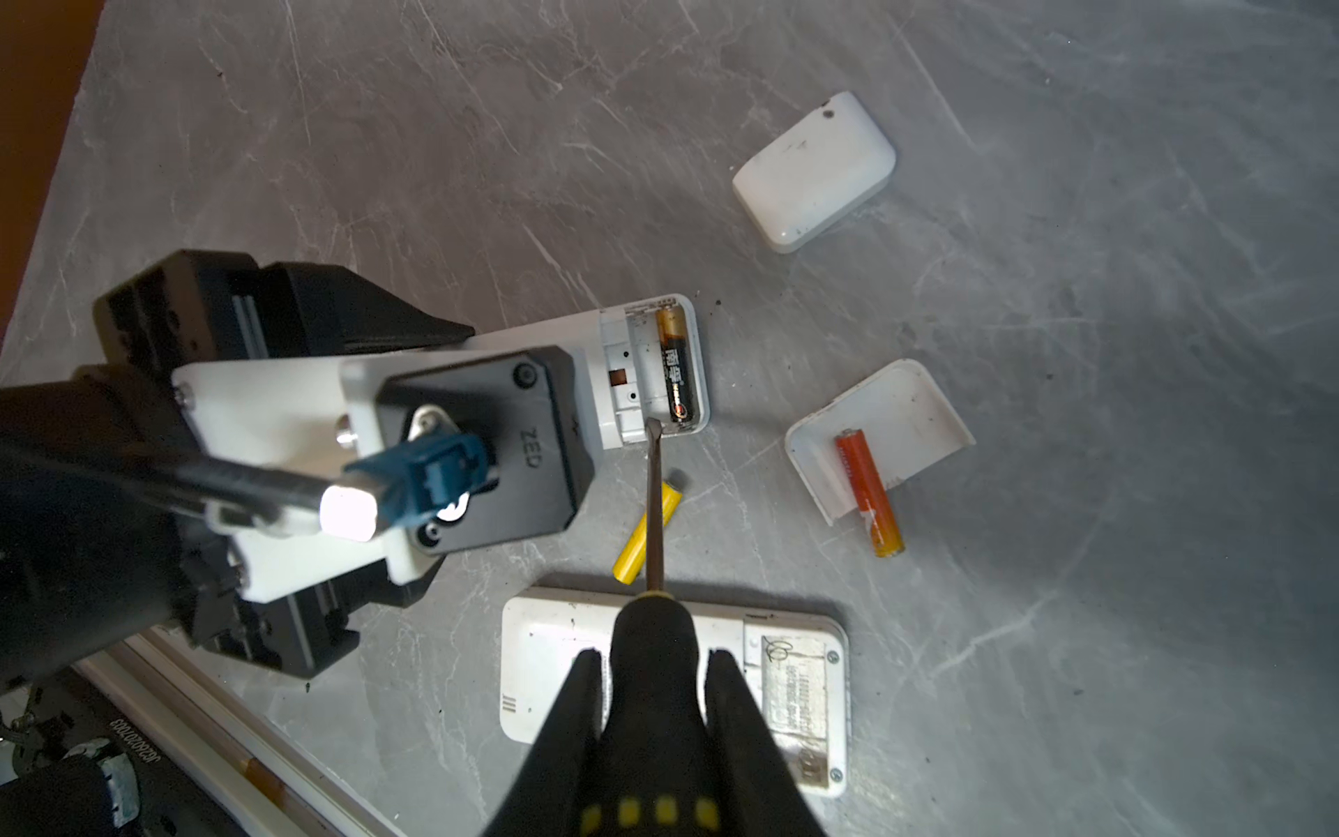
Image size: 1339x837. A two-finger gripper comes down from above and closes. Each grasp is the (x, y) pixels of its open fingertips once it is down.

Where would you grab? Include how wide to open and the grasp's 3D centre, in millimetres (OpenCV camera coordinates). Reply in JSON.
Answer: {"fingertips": [[774, 125], [855, 243]], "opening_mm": 59, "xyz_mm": [64, -84, 190]}

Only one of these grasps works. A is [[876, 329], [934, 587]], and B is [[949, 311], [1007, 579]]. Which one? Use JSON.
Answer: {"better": "A", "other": "slips"}

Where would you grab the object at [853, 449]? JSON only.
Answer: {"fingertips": [[873, 585], [893, 331]]}

